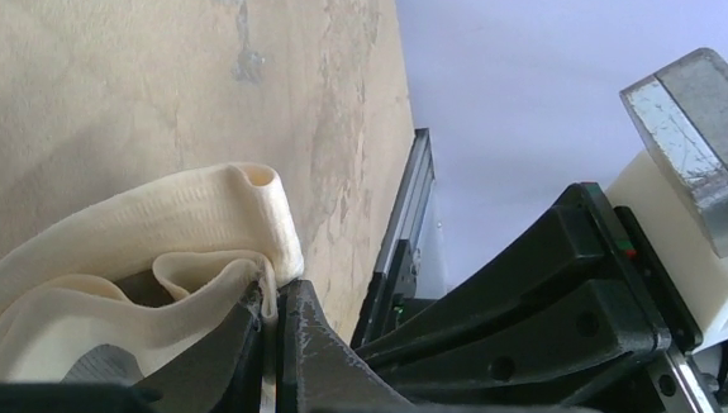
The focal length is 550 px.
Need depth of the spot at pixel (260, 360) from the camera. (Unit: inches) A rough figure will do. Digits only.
4

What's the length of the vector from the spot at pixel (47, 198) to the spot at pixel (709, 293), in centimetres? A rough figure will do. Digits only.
19

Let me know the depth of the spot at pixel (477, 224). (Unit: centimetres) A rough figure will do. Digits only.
79

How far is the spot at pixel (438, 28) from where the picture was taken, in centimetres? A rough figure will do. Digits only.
63

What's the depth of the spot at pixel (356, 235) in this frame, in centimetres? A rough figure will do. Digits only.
45

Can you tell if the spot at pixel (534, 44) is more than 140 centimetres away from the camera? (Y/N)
N.

